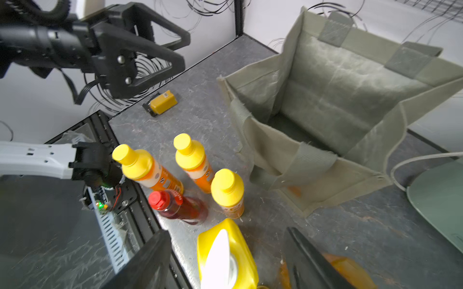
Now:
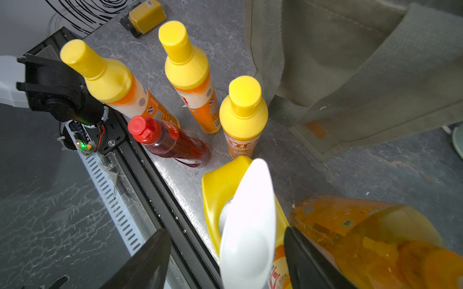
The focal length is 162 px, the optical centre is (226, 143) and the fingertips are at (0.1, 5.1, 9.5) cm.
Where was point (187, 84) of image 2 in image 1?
[190, 166]
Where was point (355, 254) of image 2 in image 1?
out of view
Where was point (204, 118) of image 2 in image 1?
[202, 184]
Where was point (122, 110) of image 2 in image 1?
[142, 182]
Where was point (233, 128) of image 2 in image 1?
[220, 199]
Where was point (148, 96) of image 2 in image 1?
[161, 170]
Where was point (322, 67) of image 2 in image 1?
[282, 152]
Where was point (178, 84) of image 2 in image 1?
[184, 167]
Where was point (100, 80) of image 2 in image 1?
[133, 166]
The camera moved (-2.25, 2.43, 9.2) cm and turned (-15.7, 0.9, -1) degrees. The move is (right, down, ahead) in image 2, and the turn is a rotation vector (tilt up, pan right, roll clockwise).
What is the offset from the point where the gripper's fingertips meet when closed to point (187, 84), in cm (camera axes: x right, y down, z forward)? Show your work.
In image 1: (190, 166)
Lens distortion: small, but non-square pixels can throw off triangulation
Depth by eye ≈ 19.2 cm
Right of the camera ≈ -4.6 cm
Down from the camera ≈ -6.6 cm
From the fingertips = (right, down, depth) - fingertips = (-4.6, -6.6, 19.2) - (0.1, 5.1, 9.5) = (-4.7, -11.7, 9.7) cm
Between the fingers? no
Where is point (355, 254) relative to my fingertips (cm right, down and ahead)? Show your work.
In image 1: out of view, so can't triangulate
Depth by eye ≈ 15.4 cm
Right of the camera ≈ 12.3 cm
Down from the camera ≈ 9.9 cm
From the fingertips = (right, down, depth) - fingertips = (12.3, 9.9, 15.4) - (0.1, 5.1, 9.5) = (12.2, 4.8, 5.9) cm
Between the fingers? no
